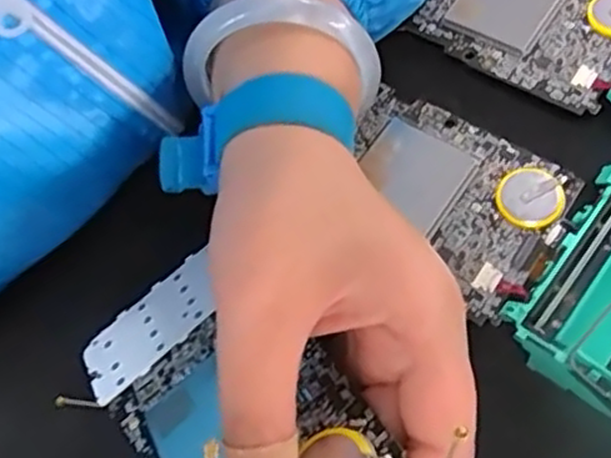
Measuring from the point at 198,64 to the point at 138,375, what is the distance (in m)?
0.107

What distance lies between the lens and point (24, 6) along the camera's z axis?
20.4 cm

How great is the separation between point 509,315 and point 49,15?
0.164 metres

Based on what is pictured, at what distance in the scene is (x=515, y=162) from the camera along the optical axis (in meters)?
0.254

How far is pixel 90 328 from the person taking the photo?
275 mm

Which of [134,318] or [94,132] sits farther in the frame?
[134,318]

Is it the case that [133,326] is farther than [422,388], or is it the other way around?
[133,326]

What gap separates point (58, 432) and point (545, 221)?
184mm

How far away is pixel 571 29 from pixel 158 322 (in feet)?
0.642

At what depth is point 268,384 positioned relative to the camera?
180 mm

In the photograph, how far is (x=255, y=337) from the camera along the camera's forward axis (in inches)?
7.18

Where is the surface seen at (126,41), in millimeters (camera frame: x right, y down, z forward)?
(-55, -60, 223)

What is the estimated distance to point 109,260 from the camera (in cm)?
28.2

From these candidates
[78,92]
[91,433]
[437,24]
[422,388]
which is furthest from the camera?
[437,24]

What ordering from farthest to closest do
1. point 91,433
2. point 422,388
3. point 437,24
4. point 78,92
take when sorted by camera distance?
point 437,24 → point 91,433 → point 78,92 → point 422,388

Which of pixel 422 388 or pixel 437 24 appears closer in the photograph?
pixel 422 388

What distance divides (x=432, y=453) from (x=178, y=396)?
8.9 cm

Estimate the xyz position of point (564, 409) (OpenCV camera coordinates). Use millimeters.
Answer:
(88, 60, 234)

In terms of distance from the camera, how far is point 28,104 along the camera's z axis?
220 millimetres

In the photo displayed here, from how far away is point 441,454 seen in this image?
0.575 feet

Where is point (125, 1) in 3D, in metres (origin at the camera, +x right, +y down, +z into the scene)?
(-0.053, -0.069, 0.211)

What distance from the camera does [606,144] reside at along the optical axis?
0.250 meters
